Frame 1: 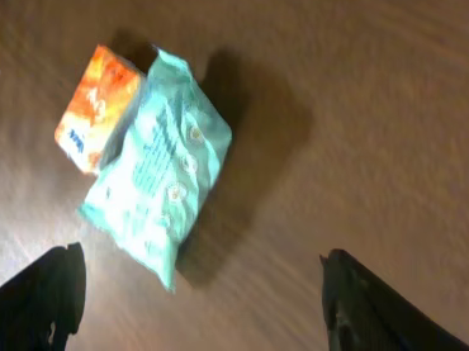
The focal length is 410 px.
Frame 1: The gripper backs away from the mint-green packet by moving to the right.
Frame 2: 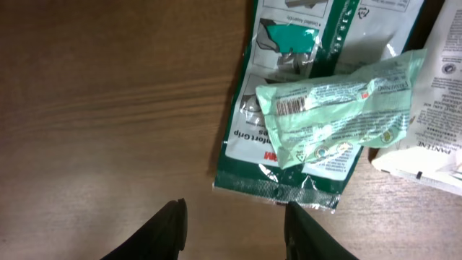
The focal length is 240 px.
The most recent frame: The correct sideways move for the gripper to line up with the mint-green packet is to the right.
